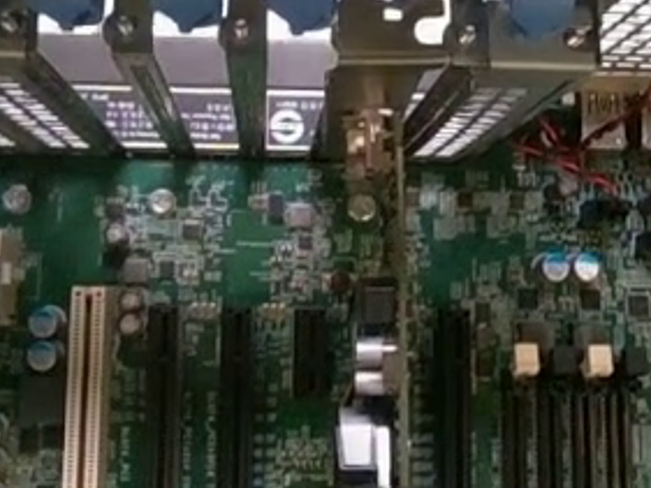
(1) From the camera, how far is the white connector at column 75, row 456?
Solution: Somewhere near 24.6cm.
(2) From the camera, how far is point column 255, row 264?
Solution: Somewhere near 26.7cm.
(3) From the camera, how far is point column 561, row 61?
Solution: Somewhere near 16.4cm.
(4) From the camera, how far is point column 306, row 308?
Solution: Somewhere near 26.5cm.
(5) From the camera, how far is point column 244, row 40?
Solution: Somewhere near 16.0cm.
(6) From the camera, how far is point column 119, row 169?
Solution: Somewhere near 26.6cm.
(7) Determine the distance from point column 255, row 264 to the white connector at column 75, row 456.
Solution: They're about 7.1cm apart.
